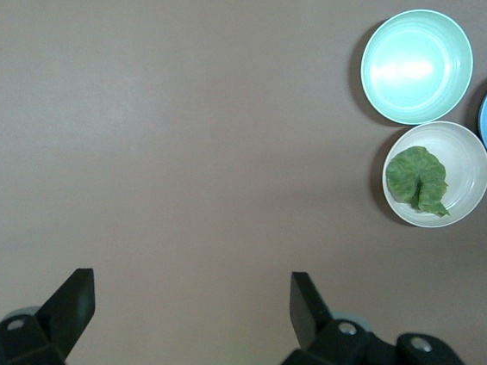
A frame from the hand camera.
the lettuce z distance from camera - 0.612m
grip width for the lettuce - 0.101m
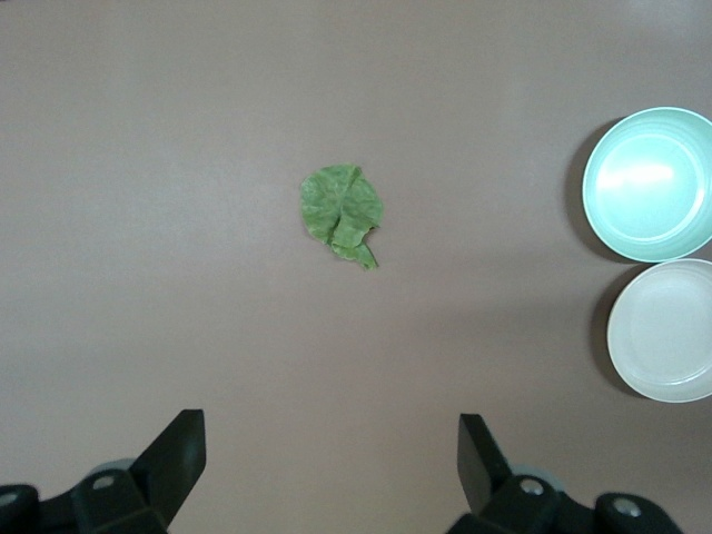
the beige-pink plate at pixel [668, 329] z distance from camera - 0.586m
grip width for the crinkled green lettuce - 0.108m
